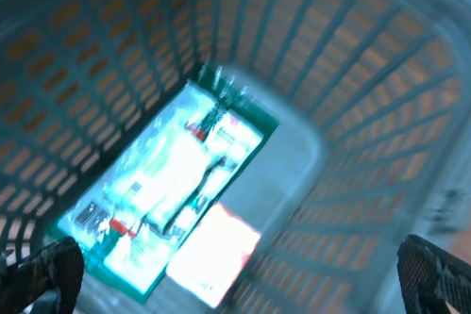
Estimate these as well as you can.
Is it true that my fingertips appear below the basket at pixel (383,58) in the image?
Yes.
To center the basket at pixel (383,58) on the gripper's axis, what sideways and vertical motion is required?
Right 13.0 cm, up 2.0 cm.
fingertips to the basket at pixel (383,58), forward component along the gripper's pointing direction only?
21.5 cm.
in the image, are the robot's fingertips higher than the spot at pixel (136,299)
Yes.
